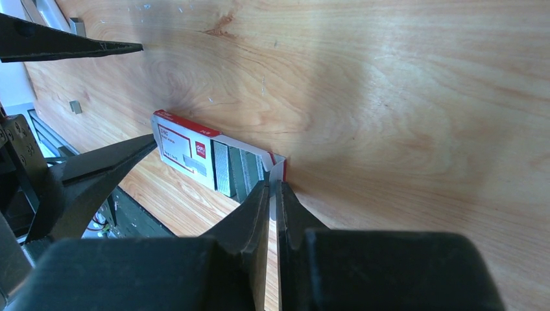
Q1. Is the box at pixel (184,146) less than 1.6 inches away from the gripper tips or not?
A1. no

